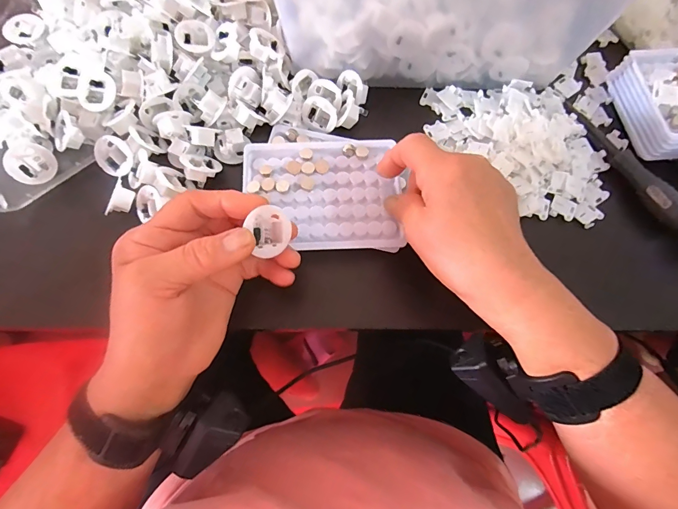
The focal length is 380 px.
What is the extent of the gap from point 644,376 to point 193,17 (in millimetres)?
438

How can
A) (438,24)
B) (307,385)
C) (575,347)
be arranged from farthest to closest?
(307,385)
(438,24)
(575,347)

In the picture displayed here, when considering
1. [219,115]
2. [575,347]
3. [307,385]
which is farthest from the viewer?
[307,385]

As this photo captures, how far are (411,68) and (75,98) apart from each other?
0.948 feet

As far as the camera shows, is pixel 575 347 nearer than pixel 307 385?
Yes

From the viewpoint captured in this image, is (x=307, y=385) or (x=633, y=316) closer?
(x=633, y=316)

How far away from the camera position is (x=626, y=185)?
33.3 centimetres

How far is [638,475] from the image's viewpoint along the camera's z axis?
215mm

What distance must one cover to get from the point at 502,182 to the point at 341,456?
0.764ft

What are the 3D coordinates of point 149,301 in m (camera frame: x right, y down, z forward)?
(-0.103, 0.026, 0.205)

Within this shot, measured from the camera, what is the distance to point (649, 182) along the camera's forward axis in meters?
0.32

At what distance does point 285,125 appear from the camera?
1.109 feet

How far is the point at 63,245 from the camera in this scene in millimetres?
326

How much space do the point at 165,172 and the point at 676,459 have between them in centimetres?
39.1

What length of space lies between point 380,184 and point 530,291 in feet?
0.49

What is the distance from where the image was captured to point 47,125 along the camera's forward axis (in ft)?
1.03

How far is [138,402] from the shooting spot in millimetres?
225

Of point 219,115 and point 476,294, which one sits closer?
point 476,294

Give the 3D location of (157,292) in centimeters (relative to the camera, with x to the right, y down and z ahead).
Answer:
(-9.9, 2.1, 20.6)

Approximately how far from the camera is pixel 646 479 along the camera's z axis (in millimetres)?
214

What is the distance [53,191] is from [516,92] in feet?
1.37

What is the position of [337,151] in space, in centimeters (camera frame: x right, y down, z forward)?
(-0.1, -8.8, 32.2)

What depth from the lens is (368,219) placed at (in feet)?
1.00
